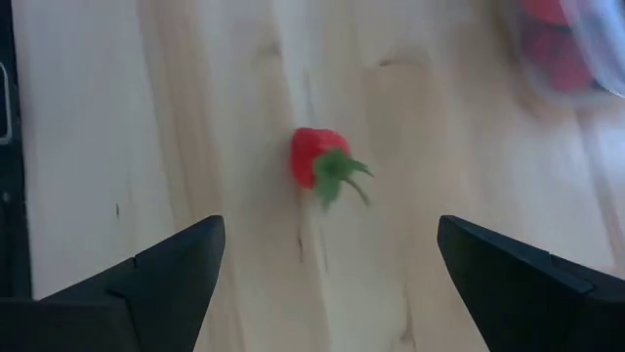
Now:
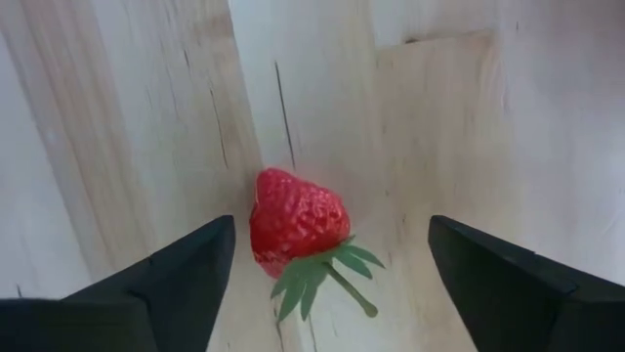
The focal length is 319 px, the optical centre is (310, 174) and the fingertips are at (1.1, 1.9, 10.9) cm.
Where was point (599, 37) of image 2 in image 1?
[487, 67]
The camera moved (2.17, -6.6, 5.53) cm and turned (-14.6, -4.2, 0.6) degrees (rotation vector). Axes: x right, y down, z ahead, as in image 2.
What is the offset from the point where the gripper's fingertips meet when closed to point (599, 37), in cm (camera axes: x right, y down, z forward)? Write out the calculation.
In image 1: (487, 67)
Lens distortion: small
Without the rotation = (487, 67) rotated by (14.6, 4.2, -0.6) degrees = (545, -45)
Disparity in y = -45 − 37 = -82 px
Pixels from centre = -45 − 174 = -219 px
Depth = (focal length × move down − pixels from centre × move ahead) ÷ disparity = (319 × (-6.6) − (-219) × 5.53) ÷ (-82) = (-2105.4 − (-1211.07)) ÷ (-82) = -894.33 ÷ (-82) = 10.9 cm
Right of the camera ≈ 10.0 cm
Down from the camera ≈ -4.8 cm
Offset = (right, down, depth) − fingertips = (10.0, -4.8, 10.9) − (1.1, 1.9, 10.9) = (8.9, -6.7, 0.0) cm
Between the fingers? no
